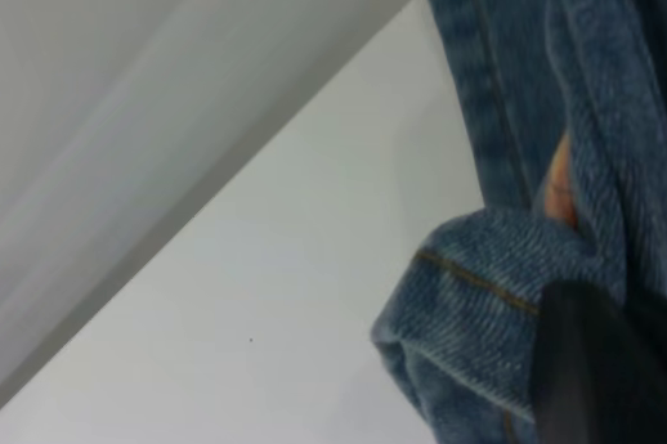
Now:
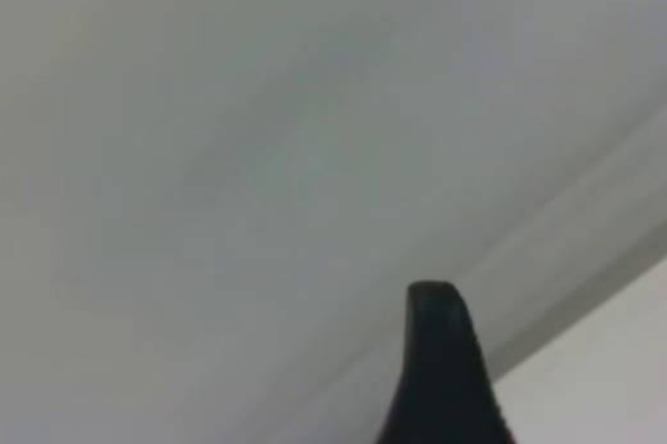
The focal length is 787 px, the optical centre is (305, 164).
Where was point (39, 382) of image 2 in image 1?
out of view
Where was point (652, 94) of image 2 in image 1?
out of view
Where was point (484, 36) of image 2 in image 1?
out of view
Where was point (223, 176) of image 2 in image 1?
out of view
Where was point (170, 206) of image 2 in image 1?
out of view
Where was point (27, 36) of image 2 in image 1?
out of view
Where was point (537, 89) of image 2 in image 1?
out of view
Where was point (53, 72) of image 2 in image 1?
out of view
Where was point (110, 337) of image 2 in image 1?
out of view
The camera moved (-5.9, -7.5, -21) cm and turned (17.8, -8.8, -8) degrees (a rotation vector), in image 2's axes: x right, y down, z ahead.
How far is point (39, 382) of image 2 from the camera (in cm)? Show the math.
Same point in image 1: out of view, so can't triangulate
Depth: about 40.9 cm
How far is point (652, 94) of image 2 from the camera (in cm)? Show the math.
Same point in image 1: out of view, so can't triangulate
Depth: about 44.6 cm
